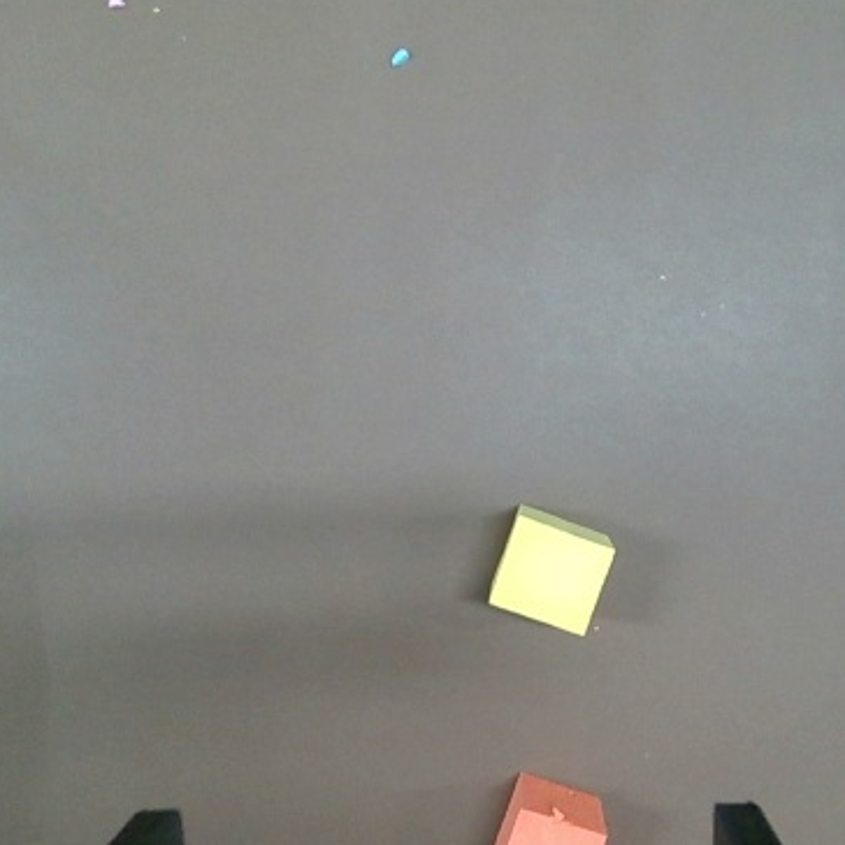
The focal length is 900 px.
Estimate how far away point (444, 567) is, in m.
0.61
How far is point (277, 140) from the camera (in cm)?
58.3
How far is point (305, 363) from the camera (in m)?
0.60
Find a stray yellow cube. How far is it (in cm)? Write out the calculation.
Location: (555, 562)
Endpoints: (504, 554), (601, 586)
Apparent span = sqrt((601 - 504)^2 + (586 - 554)^2) = 102 px
Actual span: about 6.3 cm
Depth = focal length * actual span / apparent span = 900 * 6.3 / 102 = 55.6 cm
